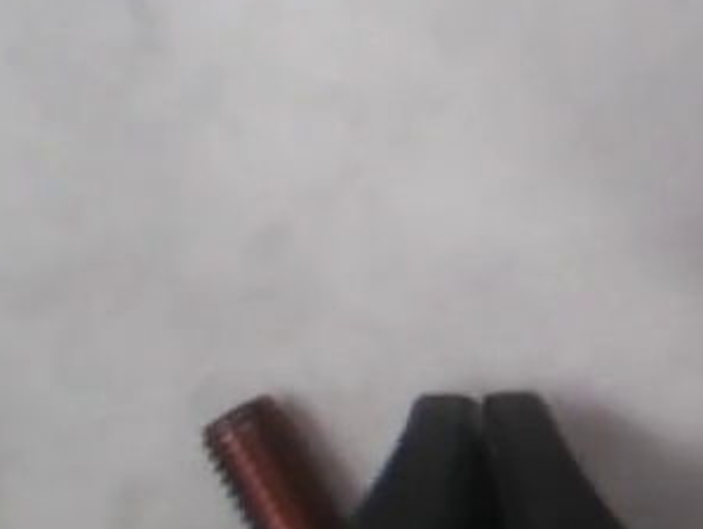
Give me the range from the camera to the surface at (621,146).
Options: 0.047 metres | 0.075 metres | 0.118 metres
0.118 metres
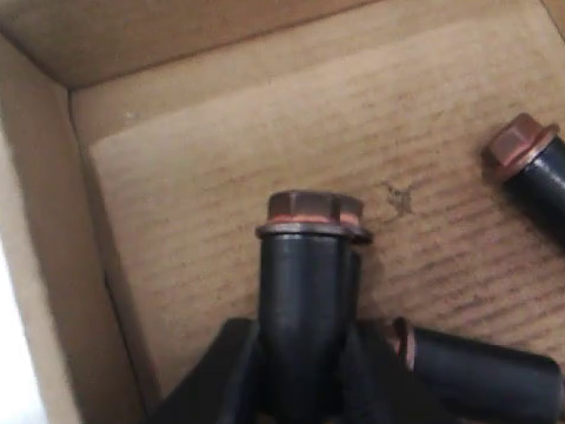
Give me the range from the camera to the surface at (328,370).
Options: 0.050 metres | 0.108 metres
0.108 metres
